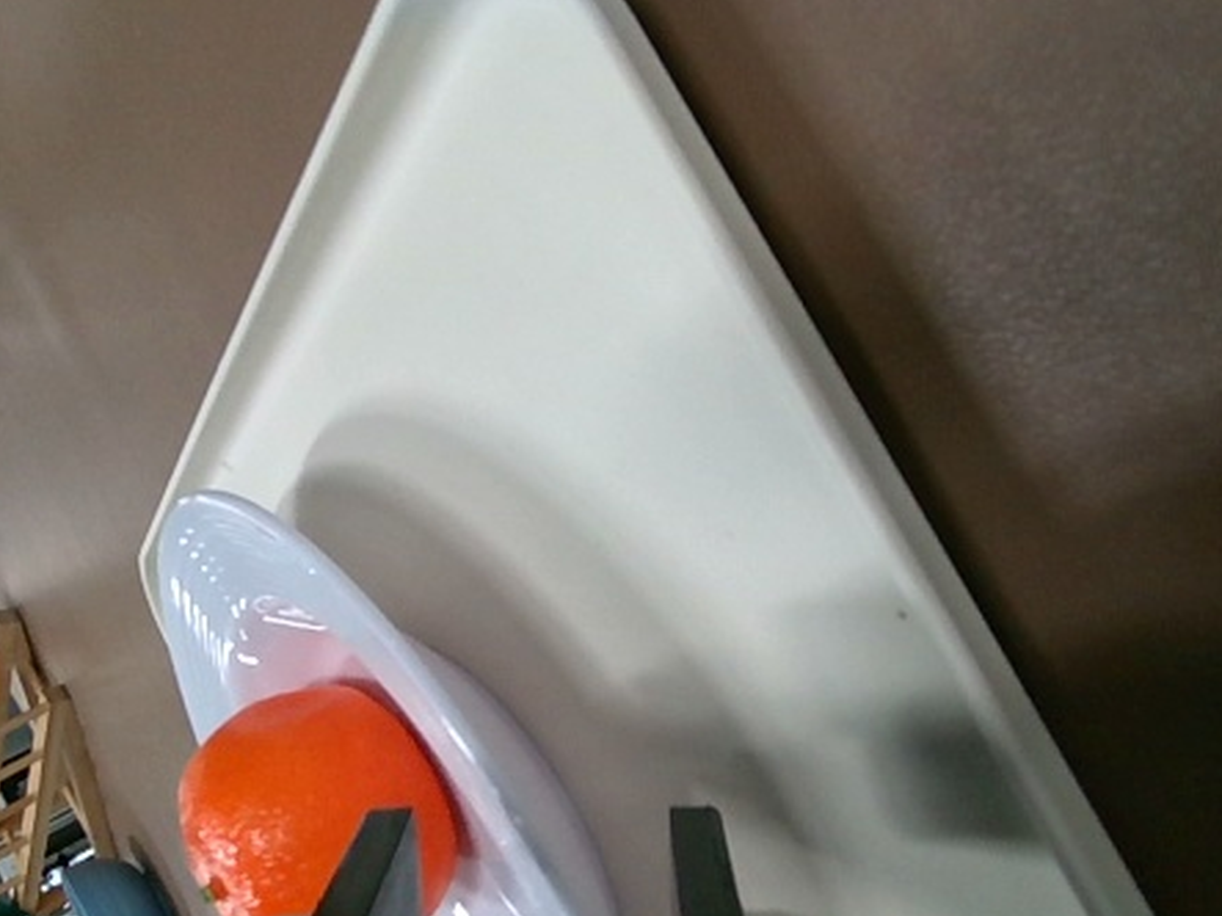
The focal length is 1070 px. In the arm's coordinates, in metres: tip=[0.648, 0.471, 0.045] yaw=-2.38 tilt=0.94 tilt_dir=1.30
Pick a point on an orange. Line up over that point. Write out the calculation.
Orange: pixel (282, 784)
Where the gripper would land: (722, 733)
Offset right in the image ≈ -0.100 m
Offset up in the image ≈ -0.062 m
Image right, in the arm's axes = (cos(yaw), sin(yaw)) = (cos(-2.38), sin(-2.38)) = (-0.724, -0.690)
Image up, in the arm's axes = (-sin(yaw), cos(yaw)) = (0.690, -0.724)
Move = offset right × image right + offset up × image up = -0.100 × (-0.724, -0.690) + (-0.062) × (0.690, -0.724) = (0.030, 0.114) m
Goal = tip + move = (0.648, 0.471) + (0.030, 0.114) = (0.678, 0.585) m
Distance to move = √(0.030² + 0.114²) = 0.118 m
Lined up already (within 0.02 m)? 0.118 ≥ 0.02, so no
